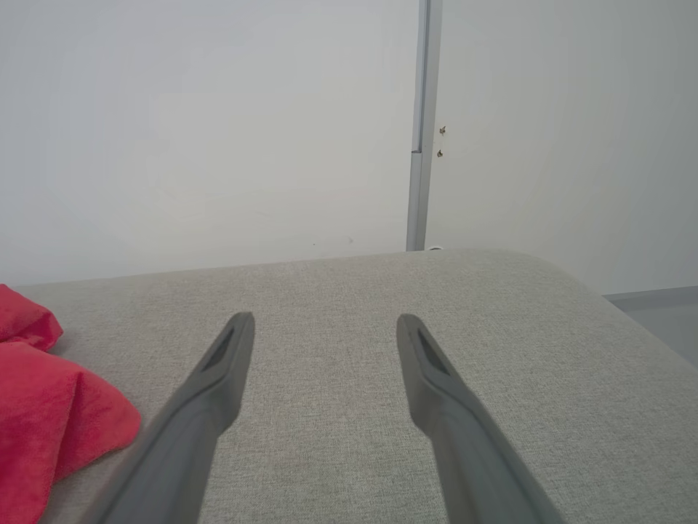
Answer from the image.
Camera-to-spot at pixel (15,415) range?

16.3 centimeters.

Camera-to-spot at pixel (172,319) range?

32.3 centimeters.

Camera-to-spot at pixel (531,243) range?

74.3 centimeters.

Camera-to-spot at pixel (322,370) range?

26.6 centimeters.

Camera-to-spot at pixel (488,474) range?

6.3 centimeters.

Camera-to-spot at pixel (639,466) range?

20.3 centimeters.

